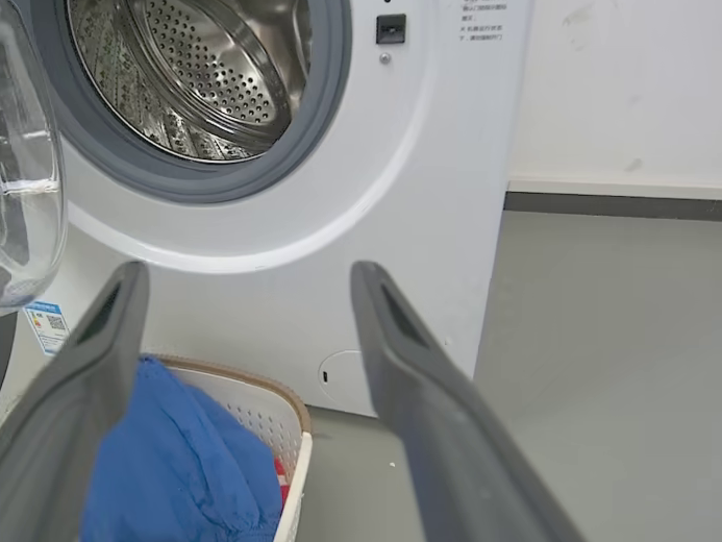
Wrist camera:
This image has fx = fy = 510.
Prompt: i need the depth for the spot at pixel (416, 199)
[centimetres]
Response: 47.2

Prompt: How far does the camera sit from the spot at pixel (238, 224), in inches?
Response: 21.1

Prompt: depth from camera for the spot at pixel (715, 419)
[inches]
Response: 28.6

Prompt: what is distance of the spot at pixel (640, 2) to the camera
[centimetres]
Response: 89.0

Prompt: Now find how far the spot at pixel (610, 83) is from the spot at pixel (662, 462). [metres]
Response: 0.614

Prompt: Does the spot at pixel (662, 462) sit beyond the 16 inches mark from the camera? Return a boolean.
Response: True

